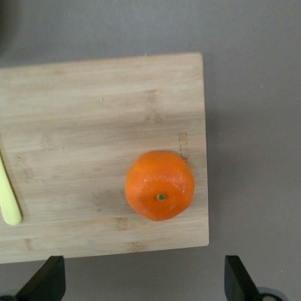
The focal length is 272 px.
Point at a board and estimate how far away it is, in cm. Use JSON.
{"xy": [75, 113], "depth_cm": 29.5}
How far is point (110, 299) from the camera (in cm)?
38.9
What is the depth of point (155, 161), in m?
0.275
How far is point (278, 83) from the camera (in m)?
0.305
